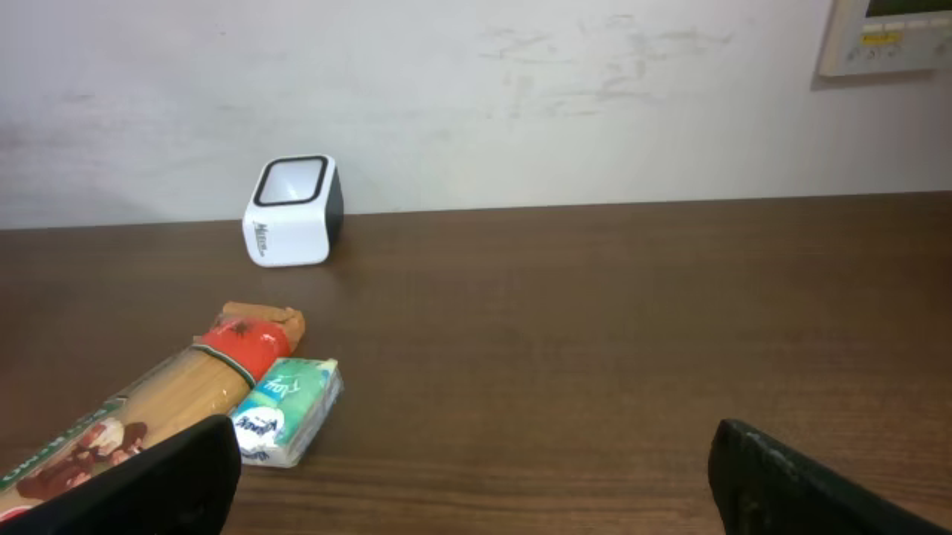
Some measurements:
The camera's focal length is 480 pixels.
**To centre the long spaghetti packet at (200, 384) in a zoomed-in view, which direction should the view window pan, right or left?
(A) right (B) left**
B

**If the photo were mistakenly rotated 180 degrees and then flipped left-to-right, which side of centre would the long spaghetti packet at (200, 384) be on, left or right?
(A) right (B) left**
B

